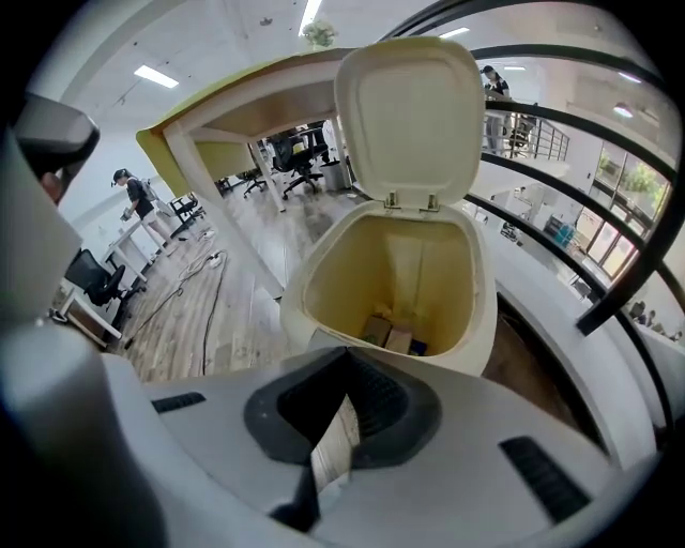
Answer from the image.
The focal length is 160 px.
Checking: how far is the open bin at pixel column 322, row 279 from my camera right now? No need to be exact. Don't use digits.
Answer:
Nine inches
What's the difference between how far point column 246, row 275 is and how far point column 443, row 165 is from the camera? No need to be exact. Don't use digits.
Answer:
Twenty-eight inches
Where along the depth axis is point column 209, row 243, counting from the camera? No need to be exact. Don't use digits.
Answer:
Fifty-nine inches
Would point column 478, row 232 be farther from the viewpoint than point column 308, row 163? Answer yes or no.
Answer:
No
